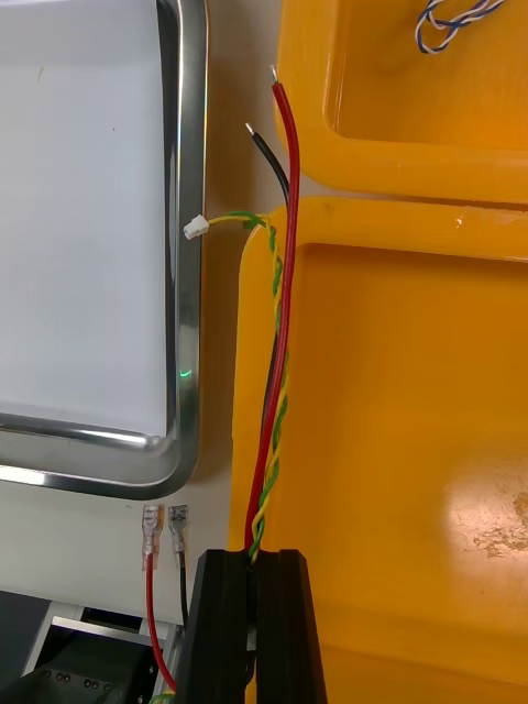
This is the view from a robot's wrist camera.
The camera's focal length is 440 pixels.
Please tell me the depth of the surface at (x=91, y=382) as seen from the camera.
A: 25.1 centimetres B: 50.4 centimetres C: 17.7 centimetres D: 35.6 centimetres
A
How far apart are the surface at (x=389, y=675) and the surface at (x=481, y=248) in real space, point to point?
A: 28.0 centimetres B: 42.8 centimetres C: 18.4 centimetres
A
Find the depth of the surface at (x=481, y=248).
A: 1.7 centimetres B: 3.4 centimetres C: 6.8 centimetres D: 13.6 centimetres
D
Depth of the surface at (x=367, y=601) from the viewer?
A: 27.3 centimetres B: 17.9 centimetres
A
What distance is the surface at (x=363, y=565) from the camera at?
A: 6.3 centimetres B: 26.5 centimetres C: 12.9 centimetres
B
